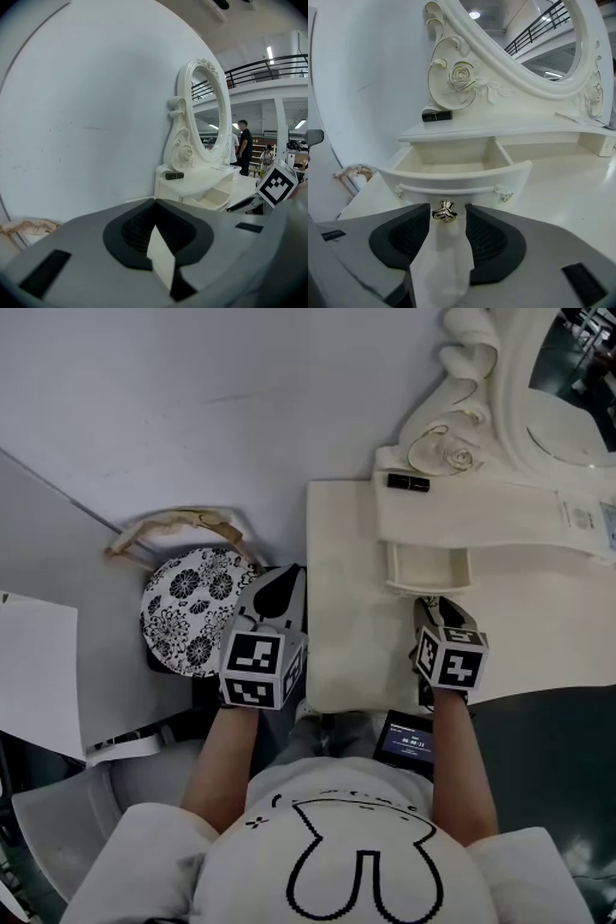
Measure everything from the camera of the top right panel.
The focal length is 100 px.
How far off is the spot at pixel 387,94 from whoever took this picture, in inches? approximately 9.6 inches
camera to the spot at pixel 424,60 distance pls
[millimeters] approximately 208 millimeters
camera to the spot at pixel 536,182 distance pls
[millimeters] approximately 171 millimeters
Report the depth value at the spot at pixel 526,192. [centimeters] approximately 15.8 centimeters
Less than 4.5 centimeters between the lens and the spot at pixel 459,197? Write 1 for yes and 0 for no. 0
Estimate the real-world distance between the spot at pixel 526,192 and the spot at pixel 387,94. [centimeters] approximately 44.2 centimeters
